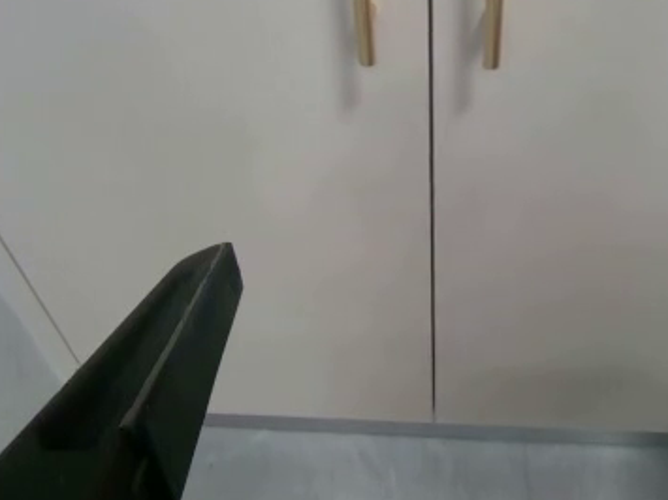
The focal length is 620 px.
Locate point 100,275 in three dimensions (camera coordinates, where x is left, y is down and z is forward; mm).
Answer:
(202, 23, 574)

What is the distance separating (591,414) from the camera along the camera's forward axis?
1.959 ft

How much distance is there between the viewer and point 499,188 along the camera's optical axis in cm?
44.0

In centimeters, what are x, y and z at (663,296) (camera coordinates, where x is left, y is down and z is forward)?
(-27.6, 3.8, 48.1)

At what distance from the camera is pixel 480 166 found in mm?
431

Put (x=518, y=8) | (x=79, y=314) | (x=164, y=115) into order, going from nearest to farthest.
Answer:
(x=518, y=8) → (x=164, y=115) → (x=79, y=314)

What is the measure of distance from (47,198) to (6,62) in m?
0.11

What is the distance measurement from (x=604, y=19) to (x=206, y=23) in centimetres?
24.2

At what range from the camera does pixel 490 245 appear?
1.558 feet

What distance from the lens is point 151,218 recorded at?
51.9 centimetres

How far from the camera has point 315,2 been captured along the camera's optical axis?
38.1 cm

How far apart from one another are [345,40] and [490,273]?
21.7 centimetres

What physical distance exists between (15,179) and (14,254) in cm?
8.7

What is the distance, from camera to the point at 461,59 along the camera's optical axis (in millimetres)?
384

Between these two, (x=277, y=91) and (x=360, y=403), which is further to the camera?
(x=360, y=403)

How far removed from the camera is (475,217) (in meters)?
0.46

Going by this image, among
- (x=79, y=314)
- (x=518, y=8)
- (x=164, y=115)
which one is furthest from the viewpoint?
(x=79, y=314)

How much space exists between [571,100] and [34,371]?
1.906ft

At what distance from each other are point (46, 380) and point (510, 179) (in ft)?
1.72

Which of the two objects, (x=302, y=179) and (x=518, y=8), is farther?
(x=302, y=179)

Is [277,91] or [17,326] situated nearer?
[277,91]

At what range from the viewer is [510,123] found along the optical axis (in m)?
0.41

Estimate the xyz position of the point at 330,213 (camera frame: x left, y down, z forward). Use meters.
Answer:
(0.001, -0.028, 0.481)
